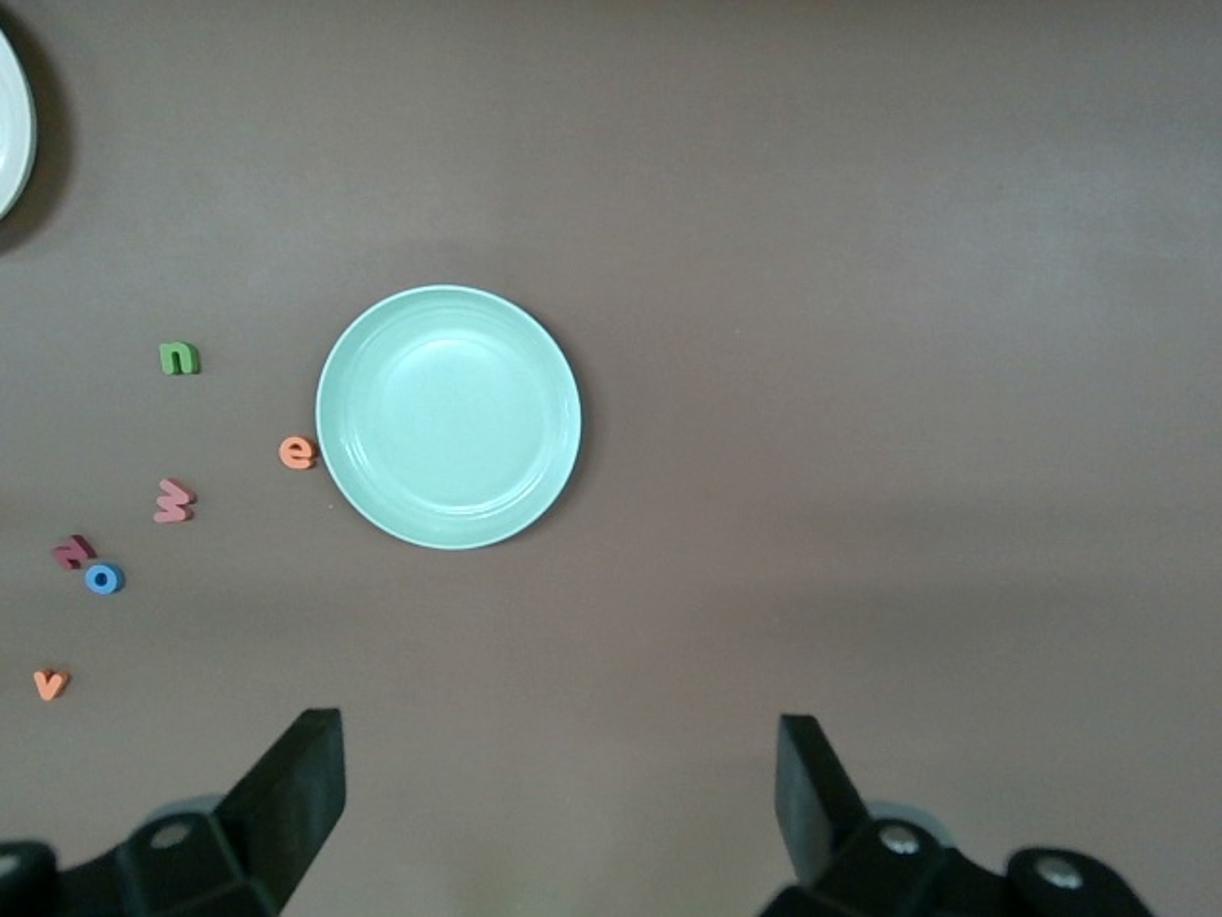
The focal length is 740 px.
The breadth of the round pale mint-green plate is about 197 millimeters.
